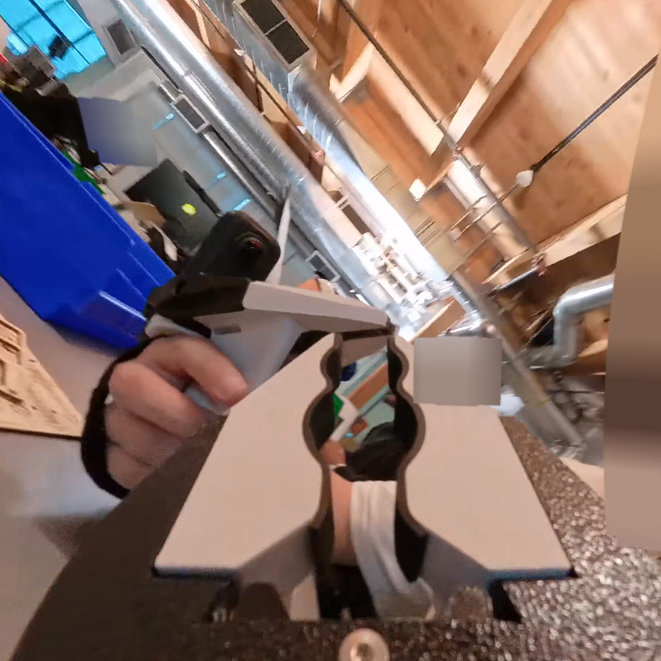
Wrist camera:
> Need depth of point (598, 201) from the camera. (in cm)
296.3 cm
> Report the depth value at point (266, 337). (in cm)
17.6 cm
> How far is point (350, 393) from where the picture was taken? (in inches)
137.5 in
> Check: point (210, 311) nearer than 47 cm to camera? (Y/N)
Y
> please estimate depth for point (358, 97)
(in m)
4.415 m
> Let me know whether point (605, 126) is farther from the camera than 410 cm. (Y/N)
N
